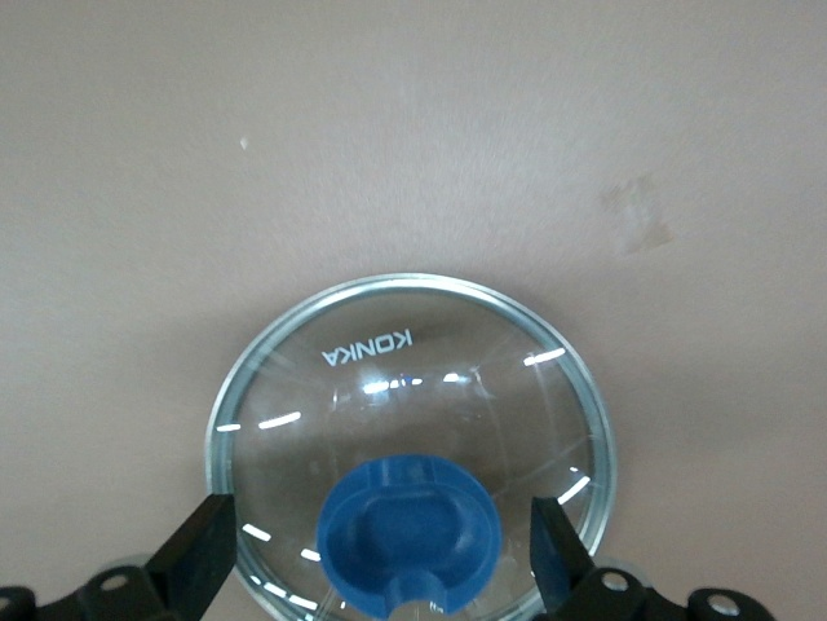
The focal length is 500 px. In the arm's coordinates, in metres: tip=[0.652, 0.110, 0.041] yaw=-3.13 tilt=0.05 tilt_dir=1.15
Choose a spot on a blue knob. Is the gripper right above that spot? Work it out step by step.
Blue knob: pixel (410, 534)
Going straight down, the gripper lands at: (386, 505)
Error right in the picture ~ 0.008 m
Error up in the picture ~ -0.009 m
Picture right, in the arm's axes = (cos(yaw), sin(yaw)) = (cos(-3.13), sin(-3.13)) = (-1.000, -0.012)
Picture up, in the arm's axes = (-sin(yaw), cos(yaw)) = (0.012, -1.000)
Move = error right * picture right + error up * picture up = 0.008 * (-1.000, -0.012) + (-0.009) * (0.012, -1.000) = (-0.008, 0.009) m
New position = tip + move = (0.652, 0.110) + (-0.008, 0.009) = (0.644, 0.119) m
Length of the move = sqrt((-0.008)**2 + 0.009**2) = 0.012 m
Lined up (within 0.02 m)? 0.012 < 0.02, so yes
